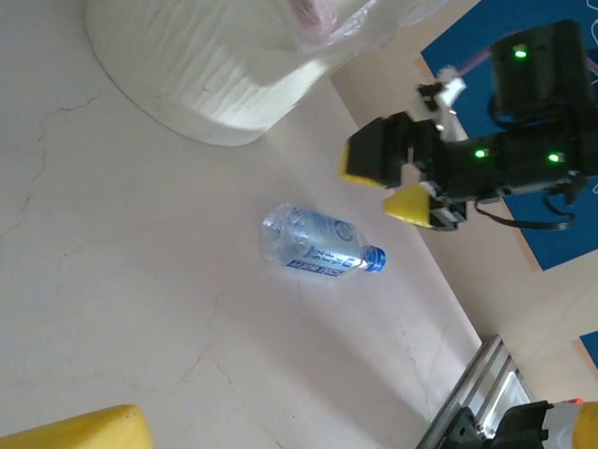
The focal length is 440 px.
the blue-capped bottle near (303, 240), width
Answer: The blue-capped bottle near (303, 240) is roughly 6.2 centimetres across.
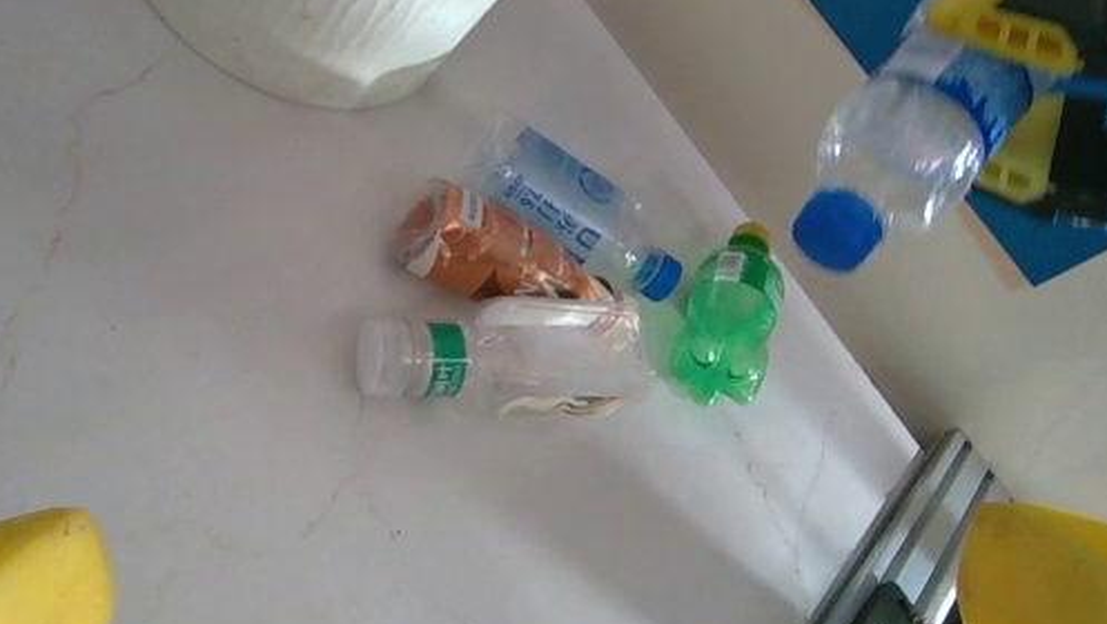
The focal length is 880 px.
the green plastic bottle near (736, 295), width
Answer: The green plastic bottle near (736, 295) is roughly 5.7 centimetres across.
